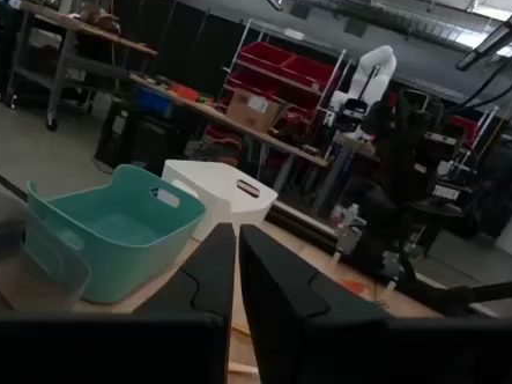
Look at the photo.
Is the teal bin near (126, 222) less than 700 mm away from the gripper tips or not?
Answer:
Yes.
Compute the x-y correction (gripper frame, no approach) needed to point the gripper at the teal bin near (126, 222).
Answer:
Left by 126 mm, then down by 184 mm.
